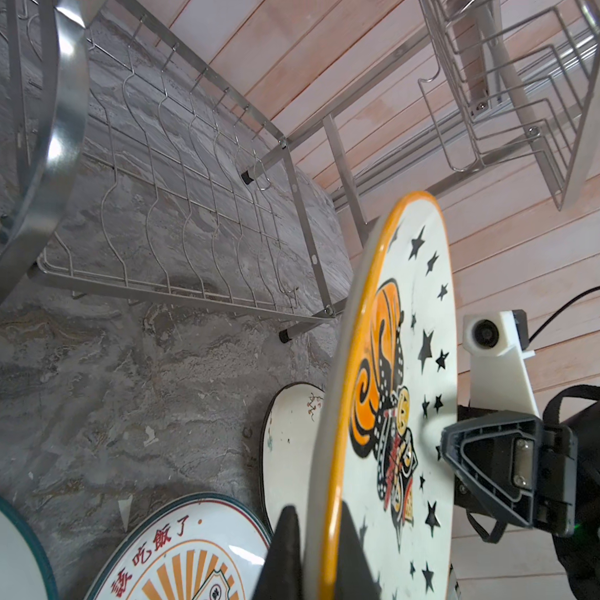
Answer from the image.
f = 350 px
Which way and how far, horizontally and vertically, to line the fingers up with the dish rack at column 139, row 221, in centimetres? No need to be exact. Answer: left 16 and up 2
how much further does the gripper need to advance to be level with the dish rack at column 139, row 221
In centimetres, please. No need to be exact. Answer: 26
